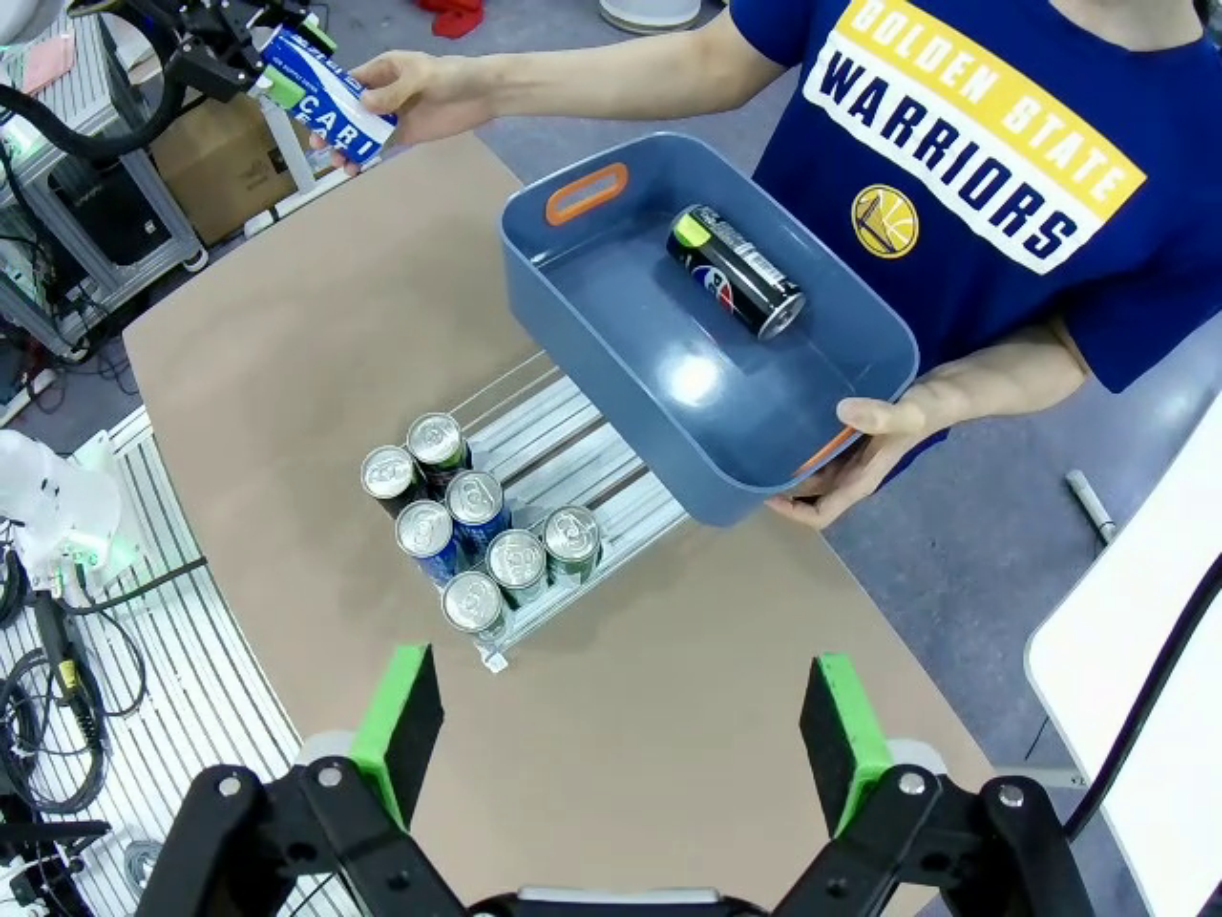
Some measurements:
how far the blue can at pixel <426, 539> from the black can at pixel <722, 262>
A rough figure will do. ~13 inches
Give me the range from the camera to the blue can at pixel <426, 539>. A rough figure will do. ~23 inches
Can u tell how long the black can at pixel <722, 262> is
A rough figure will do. ~5 inches
